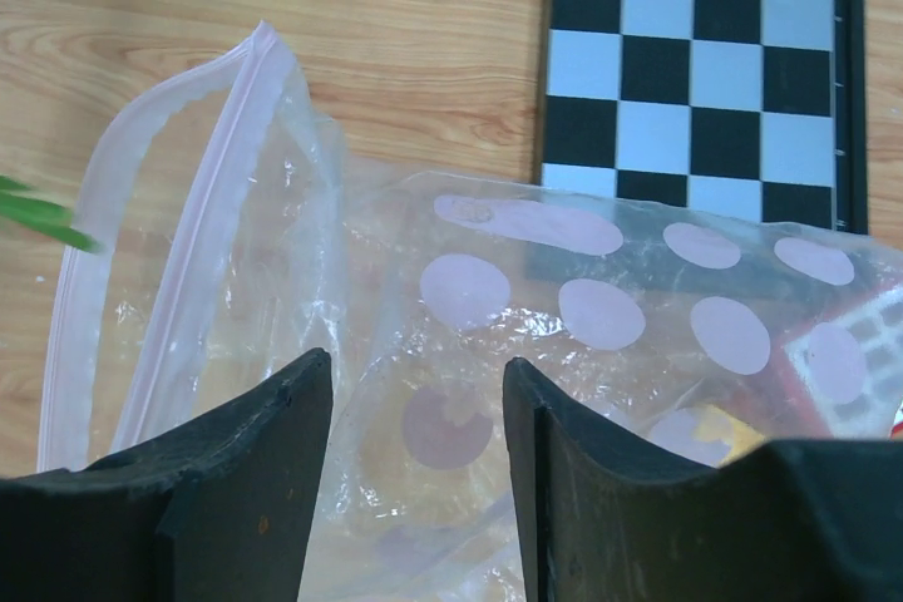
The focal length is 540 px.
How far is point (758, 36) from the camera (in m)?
0.268
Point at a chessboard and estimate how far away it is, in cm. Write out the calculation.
Position in the image: (702, 105)
Edges: (542, 116), (864, 116)
Size in pixels = 864 − 542 = 322 px
Actual size ≈ 15.9 cm
Distance from the camera = focal length × actual size ÷ size in pixels = 540 × 15.9 ÷ 322 = 26.7 cm
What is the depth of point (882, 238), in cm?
29.2
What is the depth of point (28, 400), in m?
0.285
